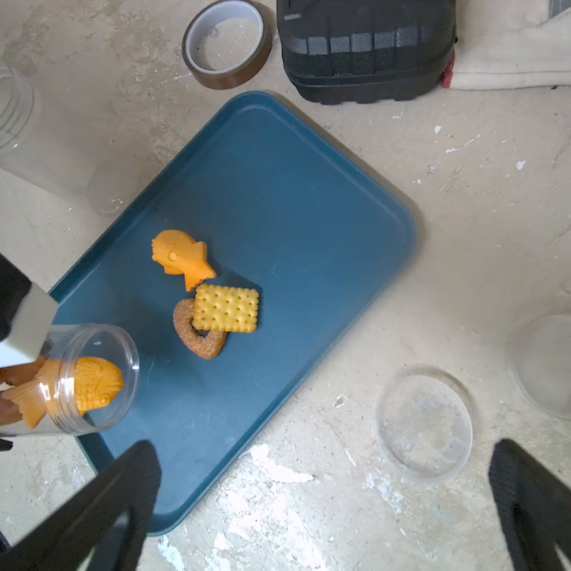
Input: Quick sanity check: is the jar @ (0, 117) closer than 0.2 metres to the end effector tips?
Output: No
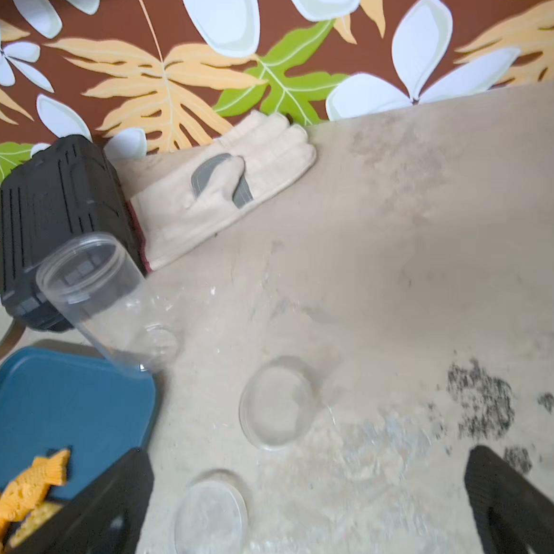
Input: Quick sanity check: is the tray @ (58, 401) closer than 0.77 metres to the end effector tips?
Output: Yes
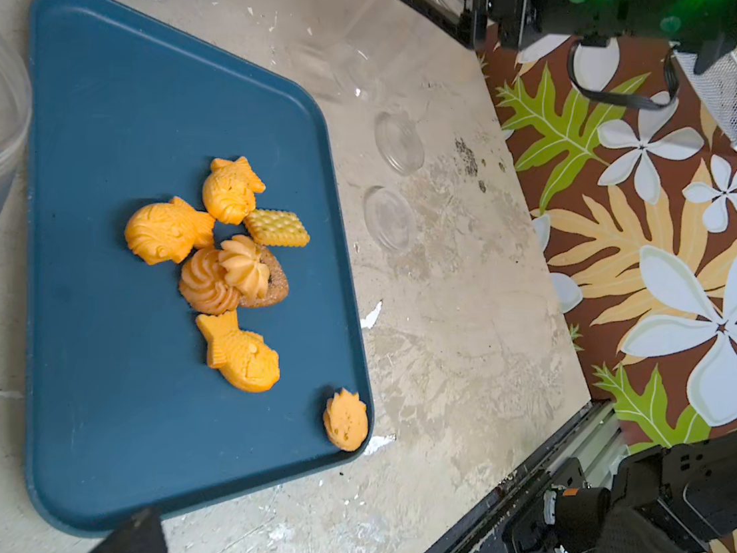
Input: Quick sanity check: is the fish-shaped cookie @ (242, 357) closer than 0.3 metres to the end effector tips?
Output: Yes
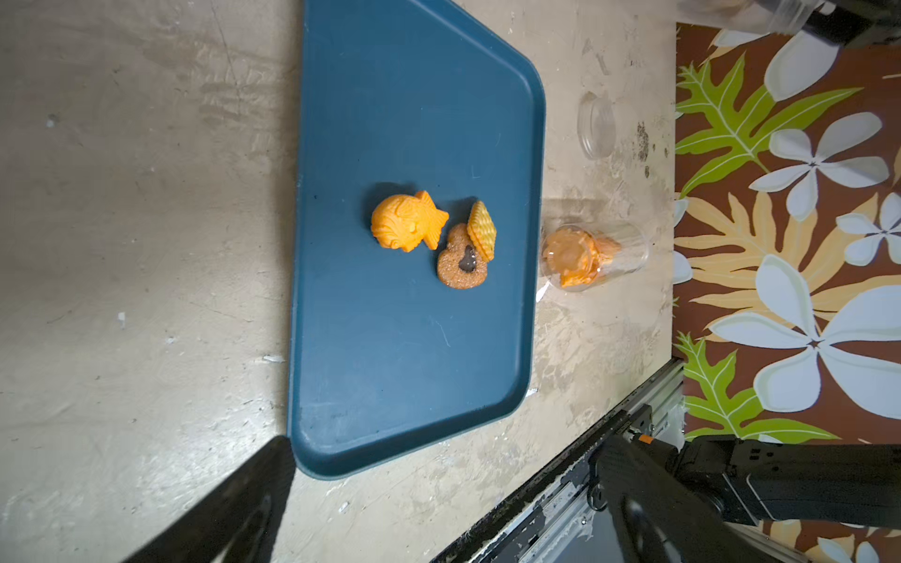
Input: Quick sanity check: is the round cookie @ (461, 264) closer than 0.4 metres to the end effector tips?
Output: Yes
